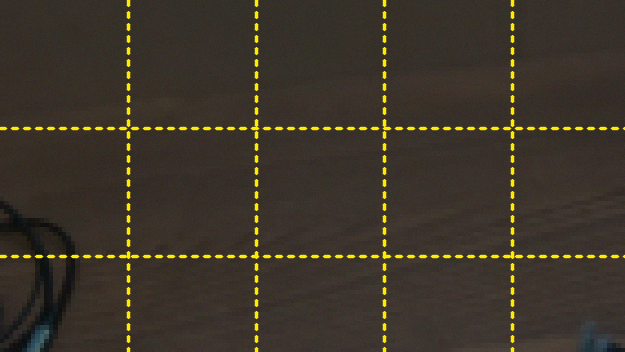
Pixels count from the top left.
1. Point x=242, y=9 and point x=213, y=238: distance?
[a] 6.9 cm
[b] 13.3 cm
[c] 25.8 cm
c
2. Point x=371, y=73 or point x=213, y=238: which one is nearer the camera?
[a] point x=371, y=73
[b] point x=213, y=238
b
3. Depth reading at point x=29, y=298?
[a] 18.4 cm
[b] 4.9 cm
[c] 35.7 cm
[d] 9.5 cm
c
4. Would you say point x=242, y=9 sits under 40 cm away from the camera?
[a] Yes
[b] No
b
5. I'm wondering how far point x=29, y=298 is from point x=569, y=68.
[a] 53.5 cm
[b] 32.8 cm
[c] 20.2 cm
a
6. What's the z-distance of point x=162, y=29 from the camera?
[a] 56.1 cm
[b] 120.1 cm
a
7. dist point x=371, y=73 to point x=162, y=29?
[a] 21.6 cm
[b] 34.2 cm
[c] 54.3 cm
a
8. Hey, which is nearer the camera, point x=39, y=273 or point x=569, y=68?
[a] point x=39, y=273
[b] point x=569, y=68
a
